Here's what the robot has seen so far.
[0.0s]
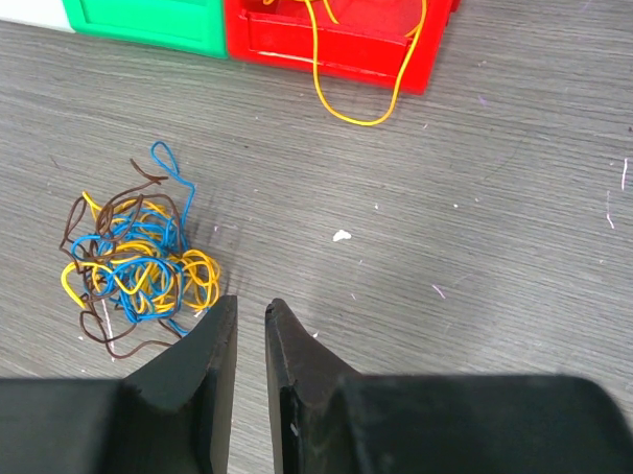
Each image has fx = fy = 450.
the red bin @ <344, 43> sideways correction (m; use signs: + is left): -0.051
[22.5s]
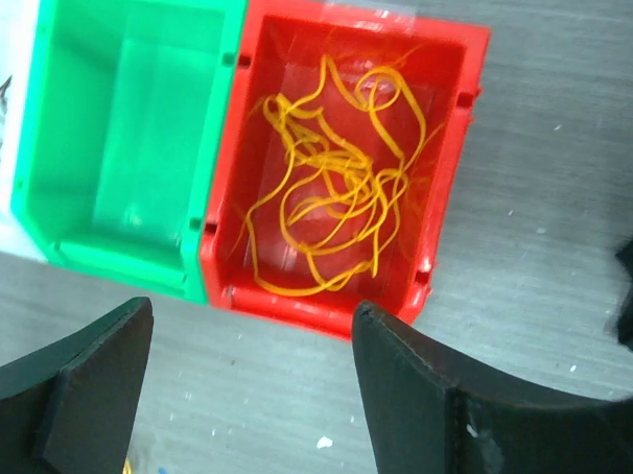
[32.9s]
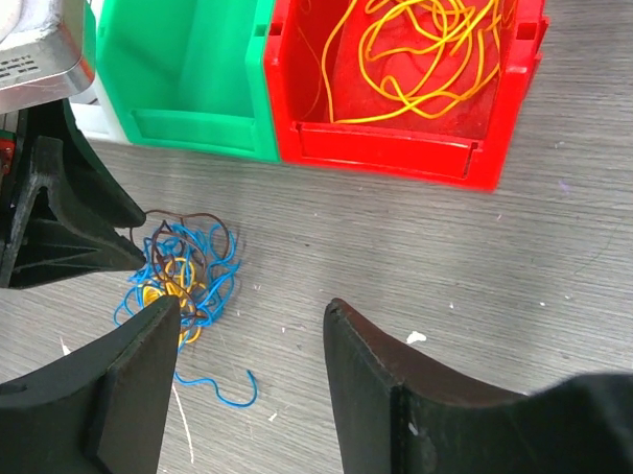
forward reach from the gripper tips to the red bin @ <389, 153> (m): 0.111
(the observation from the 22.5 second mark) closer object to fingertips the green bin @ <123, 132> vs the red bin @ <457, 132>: red bin
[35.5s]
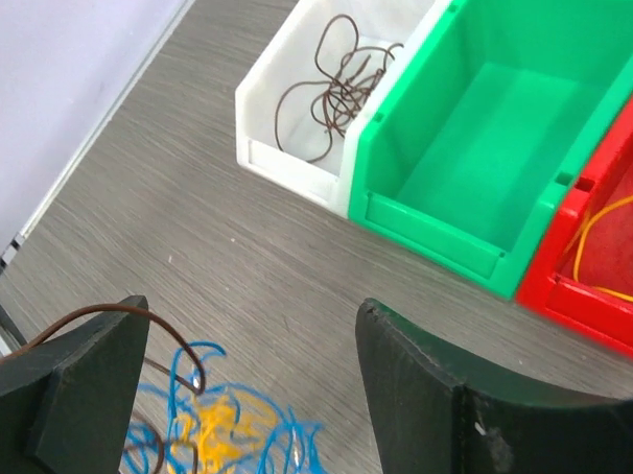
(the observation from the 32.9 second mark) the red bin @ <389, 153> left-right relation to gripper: right
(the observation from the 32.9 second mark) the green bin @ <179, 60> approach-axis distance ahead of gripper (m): 0.248
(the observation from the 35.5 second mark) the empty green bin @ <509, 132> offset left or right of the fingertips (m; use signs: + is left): -0.187
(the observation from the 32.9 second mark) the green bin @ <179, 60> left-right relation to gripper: left
